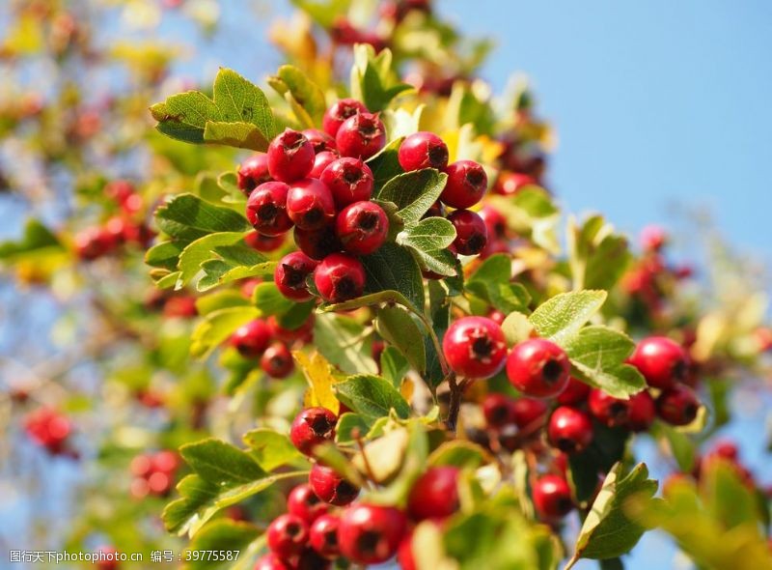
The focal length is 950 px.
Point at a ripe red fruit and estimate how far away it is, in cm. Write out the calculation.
Position in the image: (371, 532)
Edges: (340, 544), (406, 520)
Apparent size = sqrt((406 - 340)^2 + (544 - 520)^2) = 70 px
Physical size: about 1.1 cm
Depth = focal length * physical size / apparent size = 950 * 1.1 / 70 = 14.9 cm
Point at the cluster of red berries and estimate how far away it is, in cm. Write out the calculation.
Position in the image: (153, 473)
Edges: (131, 493), (176, 453)
Apparent size = sqrt((176 - 131)^2 + (493 - 453)^2) = 60 px
Physical size: about 2.2 cm
Depth = focal length * physical size / apparent size = 950 * 2.2 / 60 = 34.8 cm
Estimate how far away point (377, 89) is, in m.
0.22
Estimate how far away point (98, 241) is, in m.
0.33
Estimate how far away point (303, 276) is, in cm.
18.9
